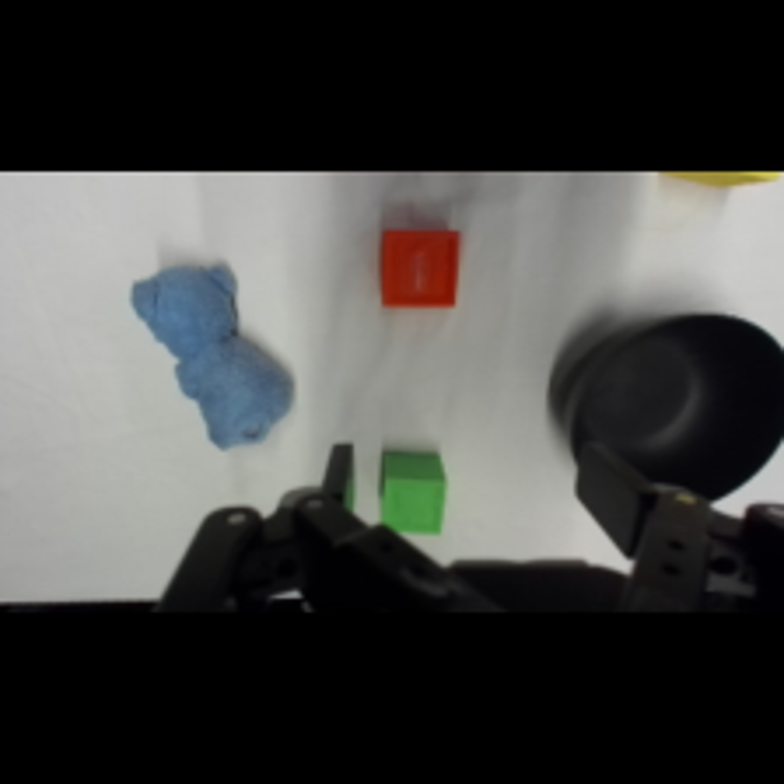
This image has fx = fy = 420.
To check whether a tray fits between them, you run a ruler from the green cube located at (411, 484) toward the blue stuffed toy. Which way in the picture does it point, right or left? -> Left.
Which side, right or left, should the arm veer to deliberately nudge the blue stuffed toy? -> Left.
